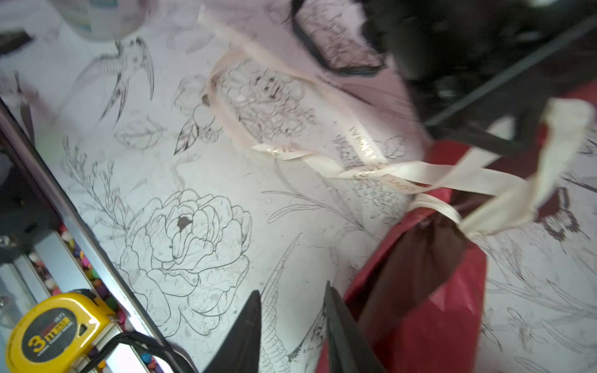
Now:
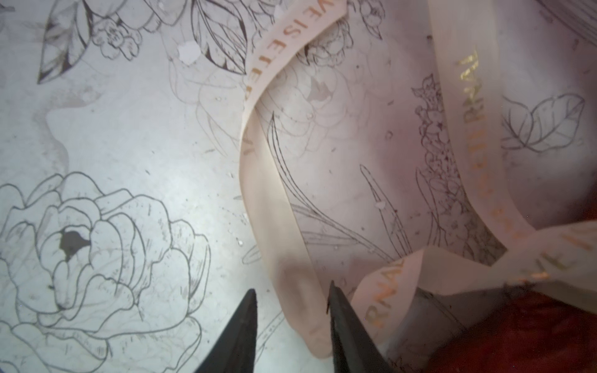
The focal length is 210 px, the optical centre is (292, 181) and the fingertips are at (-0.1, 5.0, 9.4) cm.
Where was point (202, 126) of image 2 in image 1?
[245, 164]
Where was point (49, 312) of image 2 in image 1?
[168, 261]
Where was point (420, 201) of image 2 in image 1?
[347, 185]
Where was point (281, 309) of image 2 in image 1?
[289, 245]
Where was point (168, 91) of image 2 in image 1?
[230, 151]
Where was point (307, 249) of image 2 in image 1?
[298, 212]
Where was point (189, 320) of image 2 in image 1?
[242, 256]
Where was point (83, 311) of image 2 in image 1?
[186, 258]
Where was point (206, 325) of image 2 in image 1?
[251, 258]
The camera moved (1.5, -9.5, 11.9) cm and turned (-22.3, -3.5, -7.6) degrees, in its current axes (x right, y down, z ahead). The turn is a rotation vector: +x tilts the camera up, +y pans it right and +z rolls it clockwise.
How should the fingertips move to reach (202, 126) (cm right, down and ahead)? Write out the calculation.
Match in image 1: (245, 164)
Lens distortion: small
Corrected for the turn = (245, 164) rotated by (22.3, 3.5, 7.6) degrees = (262, 69)
Disparity in x = 262 − 202 = 60 px
Pixels from centre = 262 − 292 = -30 px
Depth = (focal length × move right − pixels from centre × move ahead) / disparity = (210 × 1.5 − (-30) × 11.9) / 60 = (315 − (-357)) / 60 = 672 / 60 = 11.2 cm
Right of the camera ≈ -4.8 cm
Down from the camera ≈ -2.7 cm
From the fingertips = (right, down, depth) − fingertips = (-4.8, -2.7, 11.2) − (-0.1, 5.0, 9.4) = (-4.7, -7.7, 1.8) cm
Between the fingers? no
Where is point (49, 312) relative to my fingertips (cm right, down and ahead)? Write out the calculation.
Match in image 1: (168, 261)
Lens distortion: small
Corrected for the turn = (168, 261) rotated by (22.3, 3.5, 7.6) degrees = (187, 160)
Disparity in y = 160 − 312 = -152 px
Pixels from centre = 160 − 181 = -21 px
Depth = (focal length × move down − pixels from centre × move ahead) / disparity = (210 × (-9.5) − (-21) × 11.9) / (-152) = (-1995 − (-249.9)) / (-152) = -1745.1 / (-152) = 11.5 cm
Right of the camera ≈ -13.3 cm
Down from the camera ≈ 6.8 cm
From the fingertips = (right, down, depth) − fingertips = (-13.3, 6.8, 11.5) − (-0.1, 5.0, 9.4) = (-13.2, 1.8, 2.1) cm
Between the fingers? no
